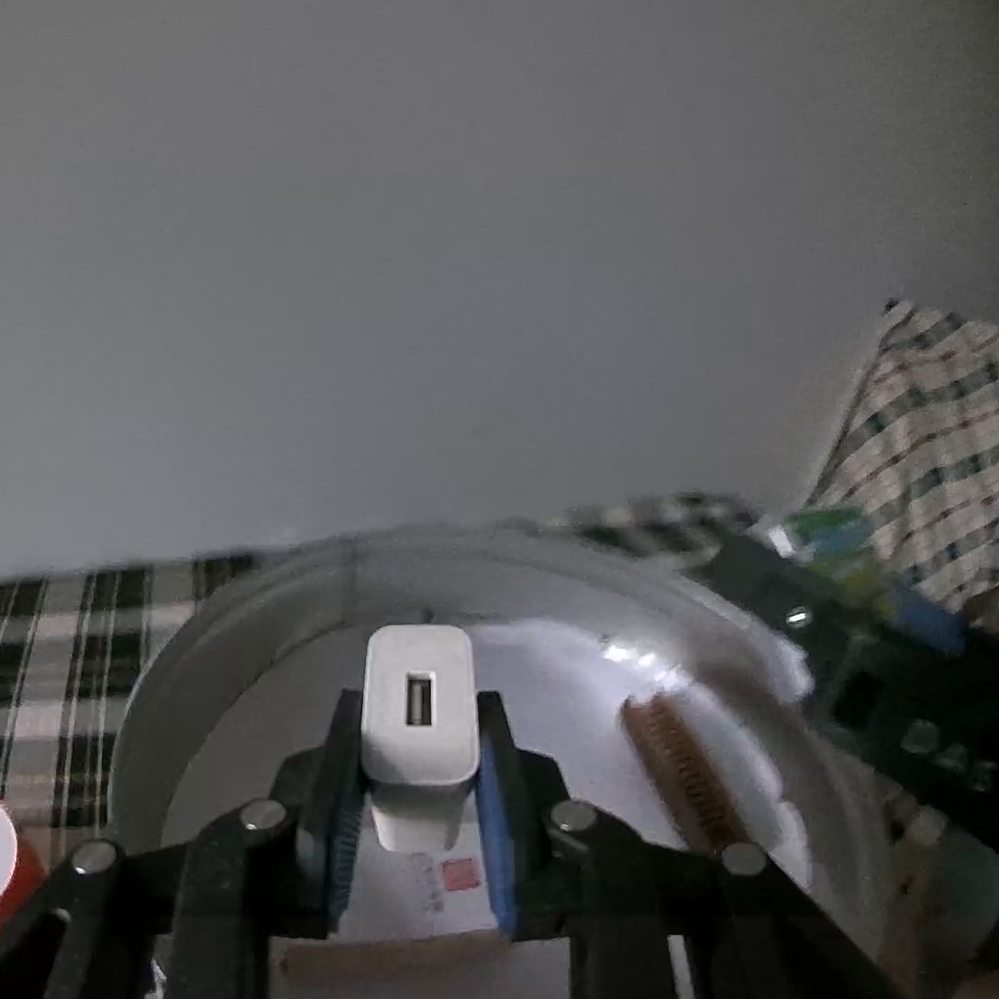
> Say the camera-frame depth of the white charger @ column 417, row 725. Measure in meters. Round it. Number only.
0.11
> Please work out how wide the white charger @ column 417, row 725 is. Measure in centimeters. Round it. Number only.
2
